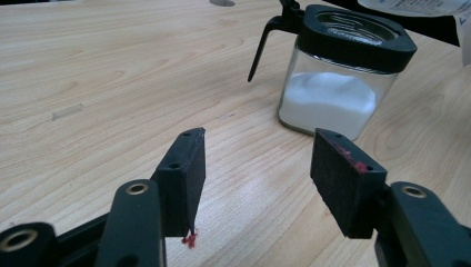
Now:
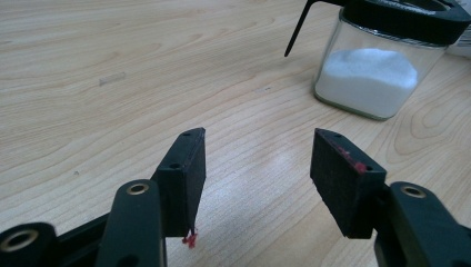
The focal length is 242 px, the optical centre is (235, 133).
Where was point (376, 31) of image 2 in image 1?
[329, 60]
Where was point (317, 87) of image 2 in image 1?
[280, 112]
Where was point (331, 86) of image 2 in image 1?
[294, 111]
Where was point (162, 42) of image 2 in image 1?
[125, 70]
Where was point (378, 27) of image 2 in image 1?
[331, 56]
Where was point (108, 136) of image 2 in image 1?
[55, 177]
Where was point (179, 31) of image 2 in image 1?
[144, 57]
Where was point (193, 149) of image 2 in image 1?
on the gripper
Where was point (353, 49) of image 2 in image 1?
[311, 76]
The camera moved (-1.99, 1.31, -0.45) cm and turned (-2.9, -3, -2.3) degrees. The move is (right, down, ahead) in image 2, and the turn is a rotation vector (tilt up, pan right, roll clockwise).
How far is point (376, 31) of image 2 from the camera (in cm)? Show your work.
In image 1: (329, 60)
Lens distortion: small
With the camera's turn undone = (329, 60) rotated by (2.9, 3, 2.3) degrees = (349, 49)
Parallax in x = 349 − 376 = -27 px
Pixels from centre = 349 − 235 = 114 px
Depth = (focal length × move right − pixels from centre × move ahead) ÷ parallax = (242 × (-1.99) − 114 × (-0.45)) ÷ (-27) = (-481.58 − (-51.3)) ÷ (-27) = -430.28 ÷ (-27) = 15.9 cm
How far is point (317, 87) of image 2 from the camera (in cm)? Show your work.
In image 1: (280, 112)
Lens distortion: small
With the camera's turn undone = (280, 112) rotated by (2.9, 3, 2.3) degrees = (295, 101)
Parallax in x = 295 − 317 = -22 px
Pixels from centre = 295 − 235 = 60 px
Depth = (focal length × move right − pixels from centre × move ahead) ÷ parallax = (242 × (-1.99) − 60 × (-0.45)) ÷ (-22) = (-481.58 − (-27)) ÷ (-22) = -454.58 ÷ (-22) = 20.7 cm
